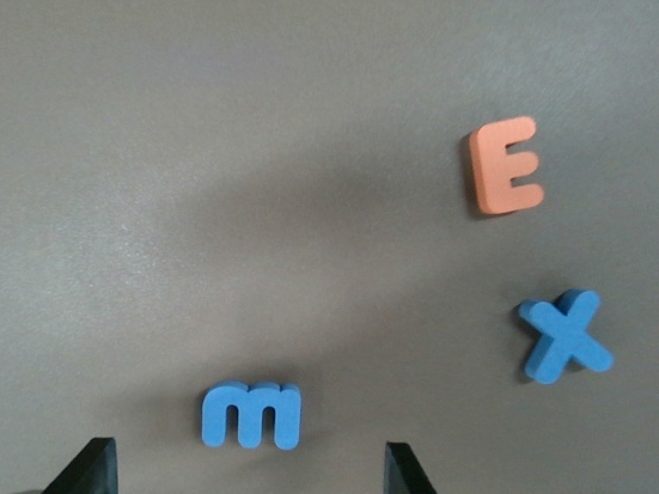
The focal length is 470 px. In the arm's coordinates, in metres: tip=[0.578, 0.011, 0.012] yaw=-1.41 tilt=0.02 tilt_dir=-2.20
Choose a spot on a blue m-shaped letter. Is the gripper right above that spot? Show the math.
Blue m-shaped letter: at (258, 397)
Going straight down, the gripper lands at: (252, 450)
Offset right in the image ≈ 0.003 m
Offset up in the image ≈ 0.021 m
Image right, in the arm's axes = (cos(yaw), sin(yaw)) = (cos(-1.41), sin(-1.41)) = (0.160, -0.987)
Image up, in the arm's axes = (-sin(yaw), cos(yaw)) = (0.987, 0.160)
Move = offset right · image right + offset up · image up = 0.003 · (0.160, -0.987) + 0.021 · (0.987, 0.160) = (0.021, 0.000) m
New position = tip + move = (0.578, 0.011) + (0.021, 0.000) = (0.599, 0.011) m
Distance to move = √(0.021² + 0.000²) = 0.021 m
Lined up (within 0.02 m)? 0.021 ≥ 0.02, so no
